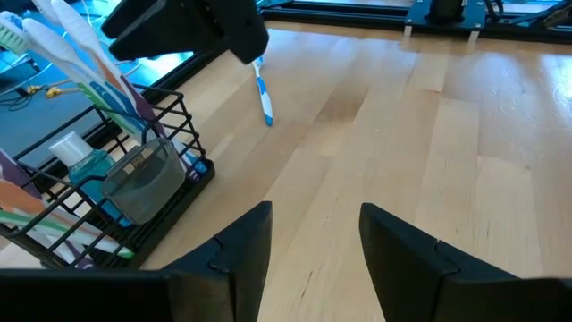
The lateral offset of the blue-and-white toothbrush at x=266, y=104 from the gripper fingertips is 4.1 cm to the left.
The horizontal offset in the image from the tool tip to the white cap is 18.3 cm to the left.
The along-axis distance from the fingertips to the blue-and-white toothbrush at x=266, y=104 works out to 30.6 cm.
